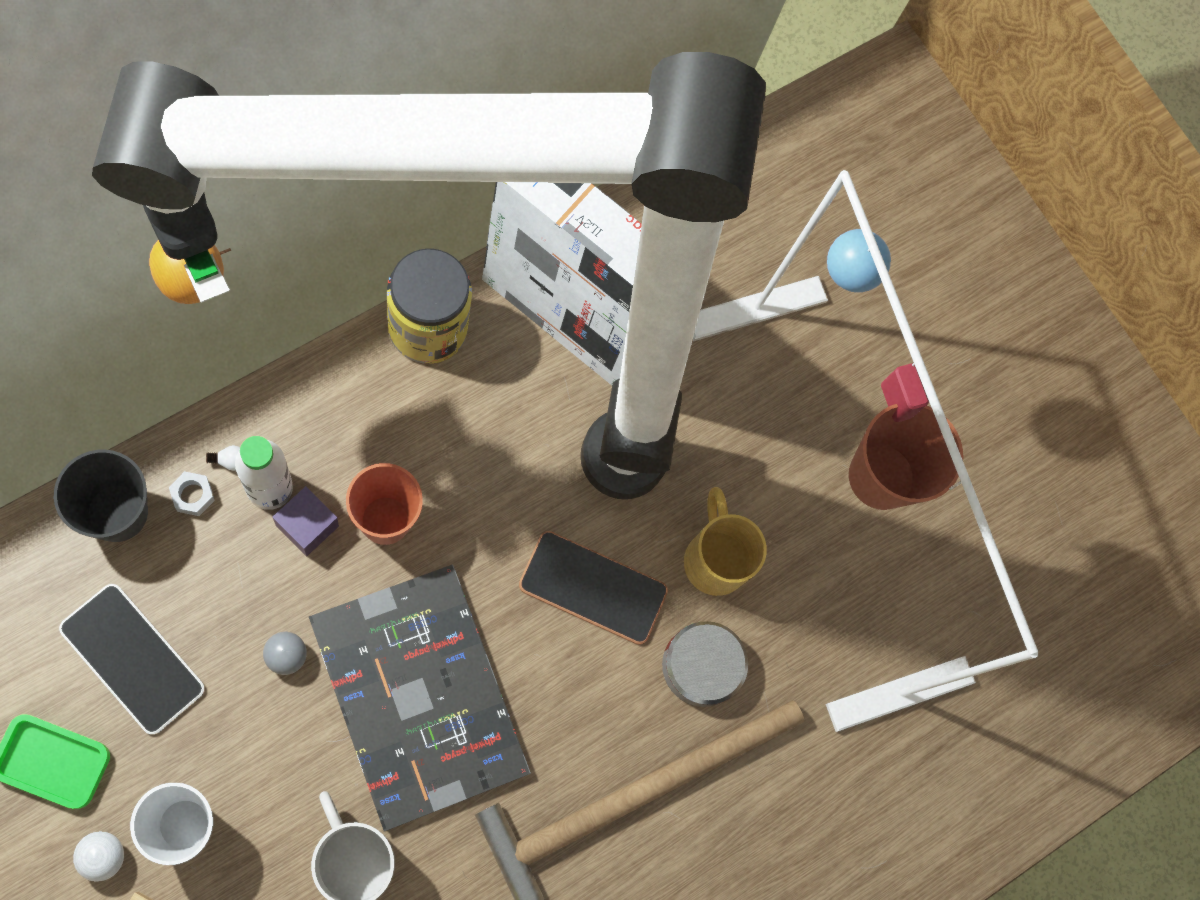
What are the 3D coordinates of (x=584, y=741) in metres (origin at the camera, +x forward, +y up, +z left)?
(1.575, -0.297, 0.016)

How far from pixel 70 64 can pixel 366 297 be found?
3.117ft

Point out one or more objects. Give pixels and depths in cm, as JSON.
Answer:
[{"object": "cup", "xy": [903, 461], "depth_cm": 144.3}, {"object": "cube", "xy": [305, 521], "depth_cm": 155.0}]

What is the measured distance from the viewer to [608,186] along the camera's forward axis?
1.730m

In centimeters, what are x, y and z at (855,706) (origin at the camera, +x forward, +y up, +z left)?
(160.6, -26.7, -26.6)

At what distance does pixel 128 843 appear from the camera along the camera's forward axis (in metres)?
1.497

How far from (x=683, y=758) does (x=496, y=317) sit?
1.670 feet

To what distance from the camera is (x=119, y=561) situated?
156.2 cm

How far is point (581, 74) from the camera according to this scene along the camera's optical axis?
1922 millimetres

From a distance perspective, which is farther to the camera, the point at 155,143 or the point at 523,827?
the point at 523,827

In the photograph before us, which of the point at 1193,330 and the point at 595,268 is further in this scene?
the point at 1193,330

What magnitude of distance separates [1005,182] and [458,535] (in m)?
0.758

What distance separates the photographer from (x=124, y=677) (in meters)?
1.527

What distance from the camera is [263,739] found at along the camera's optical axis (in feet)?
5.042

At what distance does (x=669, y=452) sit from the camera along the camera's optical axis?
1506mm

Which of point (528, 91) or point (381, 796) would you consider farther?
point (528, 91)

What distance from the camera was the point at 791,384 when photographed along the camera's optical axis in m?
1.698

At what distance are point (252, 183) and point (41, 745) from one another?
622mm
